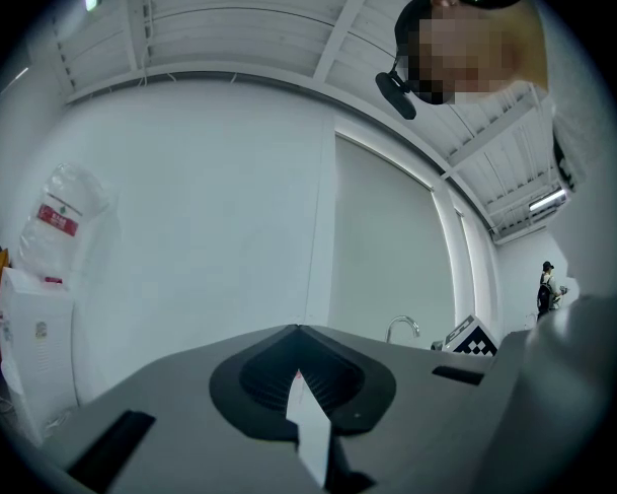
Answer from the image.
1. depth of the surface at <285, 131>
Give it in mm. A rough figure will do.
812 mm
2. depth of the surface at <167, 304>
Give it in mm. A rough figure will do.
367 mm
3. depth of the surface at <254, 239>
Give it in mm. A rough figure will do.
543 mm
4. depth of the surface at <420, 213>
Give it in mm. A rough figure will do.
1325 mm
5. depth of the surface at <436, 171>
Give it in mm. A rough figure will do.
1558 mm
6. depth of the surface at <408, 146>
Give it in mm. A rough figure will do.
1440 mm
